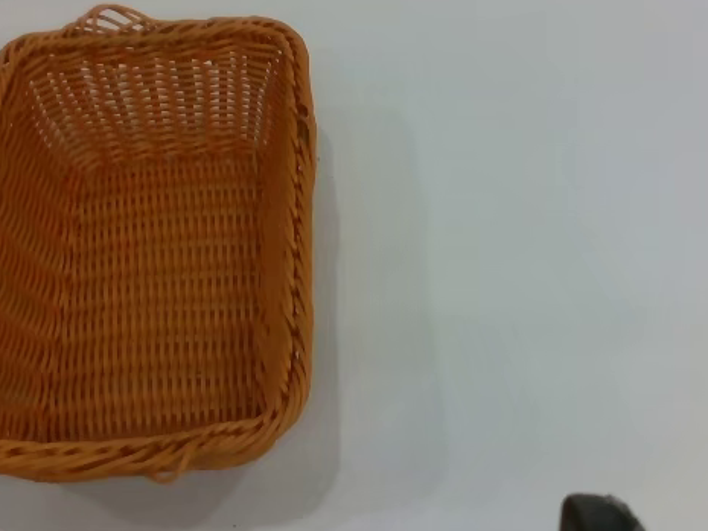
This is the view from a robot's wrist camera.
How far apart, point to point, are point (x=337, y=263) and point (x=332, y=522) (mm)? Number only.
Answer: 168
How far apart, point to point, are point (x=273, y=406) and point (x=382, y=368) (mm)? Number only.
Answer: 122
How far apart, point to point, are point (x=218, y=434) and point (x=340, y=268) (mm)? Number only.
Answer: 188
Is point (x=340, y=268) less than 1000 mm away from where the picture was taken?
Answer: Yes.
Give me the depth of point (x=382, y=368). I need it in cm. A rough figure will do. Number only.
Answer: 53
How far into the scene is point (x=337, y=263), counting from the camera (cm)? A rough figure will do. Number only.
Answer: 58
